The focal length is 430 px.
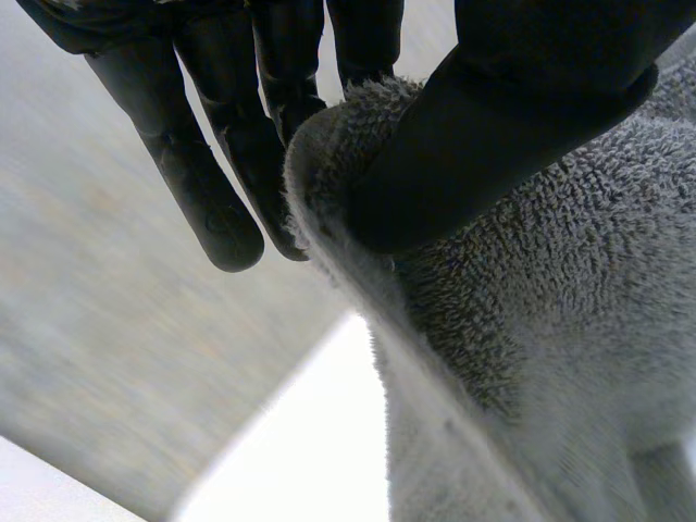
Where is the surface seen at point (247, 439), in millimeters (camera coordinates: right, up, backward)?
(-166, -286, -693)

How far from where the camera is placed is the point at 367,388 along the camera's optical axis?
1.902 feet

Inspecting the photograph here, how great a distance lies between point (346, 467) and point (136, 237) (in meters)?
0.427

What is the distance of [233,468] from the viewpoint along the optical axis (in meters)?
0.659

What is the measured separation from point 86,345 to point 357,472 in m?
0.421

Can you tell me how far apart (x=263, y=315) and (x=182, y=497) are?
0.318 meters

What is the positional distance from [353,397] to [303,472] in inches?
4.48

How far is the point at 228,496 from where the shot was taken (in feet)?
2.011

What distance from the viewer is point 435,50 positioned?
2.526 feet

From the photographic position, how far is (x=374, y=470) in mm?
470

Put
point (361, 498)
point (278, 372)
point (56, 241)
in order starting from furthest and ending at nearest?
point (278, 372), point (56, 241), point (361, 498)

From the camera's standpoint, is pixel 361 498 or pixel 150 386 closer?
pixel 361 498

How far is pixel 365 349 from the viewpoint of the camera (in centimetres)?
65.1

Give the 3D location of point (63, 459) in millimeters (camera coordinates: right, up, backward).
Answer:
(-409, -280, -606)

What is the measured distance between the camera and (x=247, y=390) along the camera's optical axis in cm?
70.4

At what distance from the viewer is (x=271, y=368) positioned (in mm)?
717

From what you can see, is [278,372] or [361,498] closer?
[361,498]

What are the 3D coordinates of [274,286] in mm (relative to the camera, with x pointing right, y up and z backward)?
(-122, -36, -703)

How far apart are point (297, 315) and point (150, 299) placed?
0.754 feet

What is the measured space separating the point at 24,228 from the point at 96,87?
211 millimetres

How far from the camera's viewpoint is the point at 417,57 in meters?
0.757

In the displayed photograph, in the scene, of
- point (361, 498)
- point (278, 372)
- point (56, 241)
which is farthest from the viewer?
point (278, 372)
